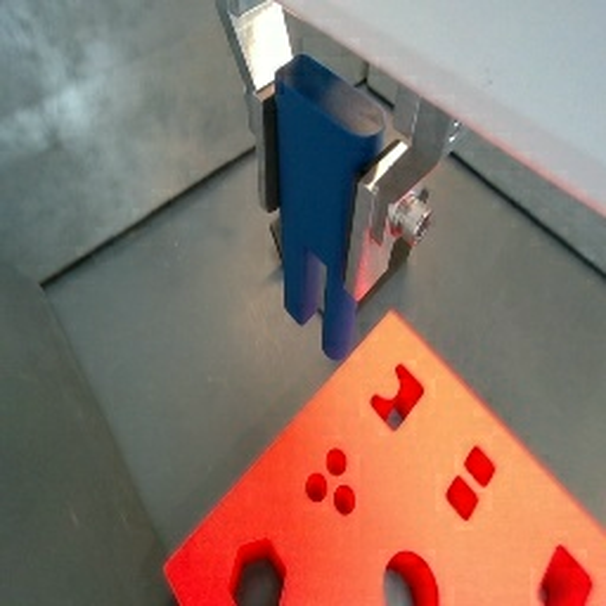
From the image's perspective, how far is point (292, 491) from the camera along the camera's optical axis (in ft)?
0.834

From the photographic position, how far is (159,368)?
1.138ft

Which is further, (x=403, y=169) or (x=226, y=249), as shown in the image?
(x=226, y=249)

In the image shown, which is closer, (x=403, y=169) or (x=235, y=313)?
(x=403, y=169)

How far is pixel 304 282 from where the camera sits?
0.172 metres

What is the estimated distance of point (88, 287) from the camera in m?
0.385

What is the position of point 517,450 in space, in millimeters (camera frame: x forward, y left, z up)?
(276, -166, -82)

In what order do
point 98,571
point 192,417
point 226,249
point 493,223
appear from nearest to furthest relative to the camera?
point 98,571 < point 192,417 < point 226,249 < point 493,223

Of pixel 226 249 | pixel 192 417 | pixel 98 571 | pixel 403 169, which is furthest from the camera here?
pixel 226 249

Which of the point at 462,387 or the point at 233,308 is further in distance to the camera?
the point at 233,308

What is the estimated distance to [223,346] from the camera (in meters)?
0.362

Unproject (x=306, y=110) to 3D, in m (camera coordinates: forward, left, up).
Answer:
(0.115, -0.003, 0.046)

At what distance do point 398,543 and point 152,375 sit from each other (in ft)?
0.771

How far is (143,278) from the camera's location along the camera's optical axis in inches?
15.52

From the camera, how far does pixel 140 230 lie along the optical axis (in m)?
0.425

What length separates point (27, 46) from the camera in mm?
364

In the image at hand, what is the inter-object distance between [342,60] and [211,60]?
224 millimetres

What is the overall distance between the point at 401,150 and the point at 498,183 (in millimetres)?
461

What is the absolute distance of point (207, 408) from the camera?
33.2 centimetres

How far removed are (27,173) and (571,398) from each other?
0.561 m

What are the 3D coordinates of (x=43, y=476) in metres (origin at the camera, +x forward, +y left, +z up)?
(0.245, 0.169, -0.086)

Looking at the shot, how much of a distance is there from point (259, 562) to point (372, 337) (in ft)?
0.519

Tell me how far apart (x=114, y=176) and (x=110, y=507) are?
0.267m
